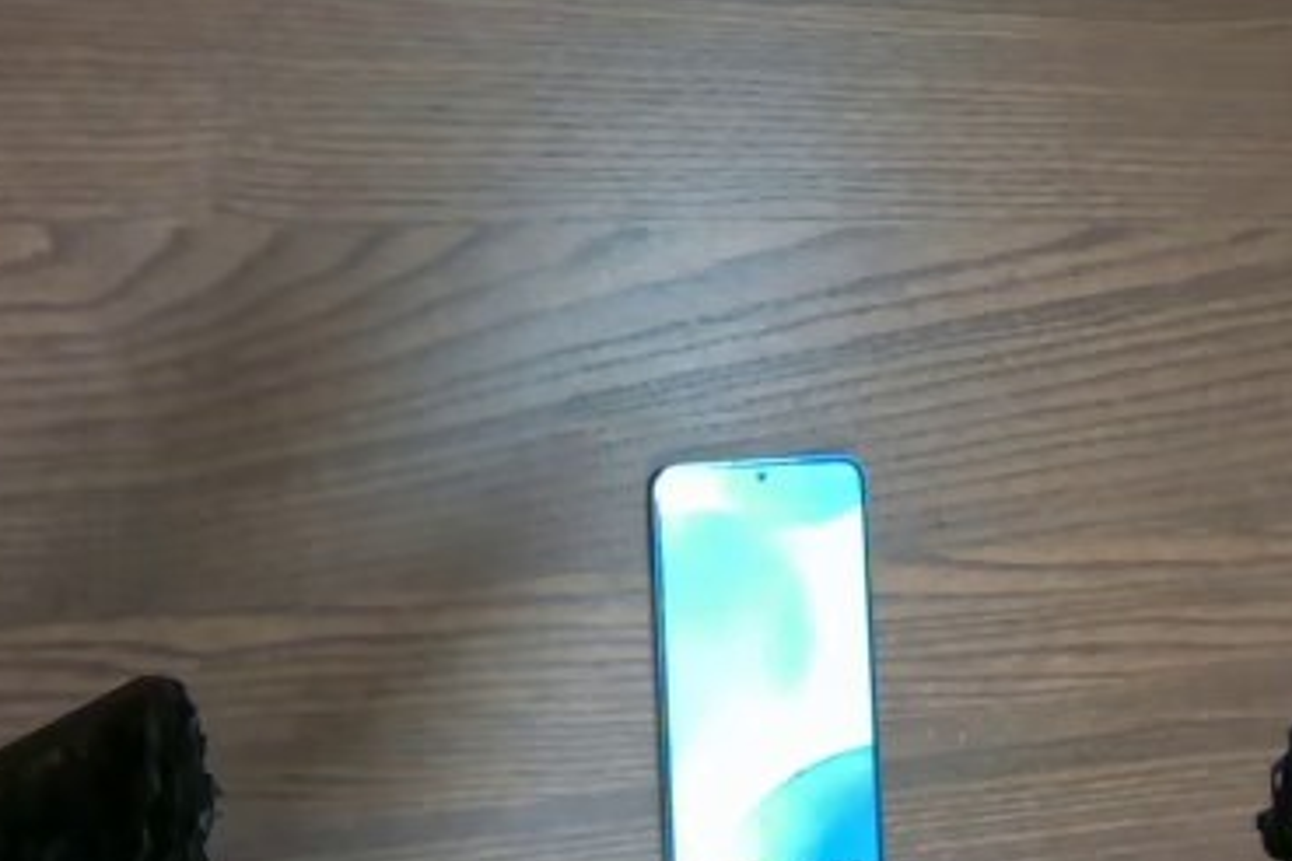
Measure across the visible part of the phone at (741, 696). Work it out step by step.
True size ≈ 7.6 cm
Opposite edges: (658, 700), (875, 691)
Size in pixels = √((875 − 658)² + (700 − 691)²) = 217 px
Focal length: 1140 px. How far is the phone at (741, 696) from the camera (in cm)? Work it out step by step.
Depth = focal length × true size / size in pixels = 1140 × 7.6 / 217 = 39.9 cm
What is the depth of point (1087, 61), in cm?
44.6
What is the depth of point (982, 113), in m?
0.43
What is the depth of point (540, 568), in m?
0.38
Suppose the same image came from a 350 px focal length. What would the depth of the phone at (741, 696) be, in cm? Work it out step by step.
Depth = focal length × true size / size in pixels = 350 × 7.6 / 217 = 12.3 cm
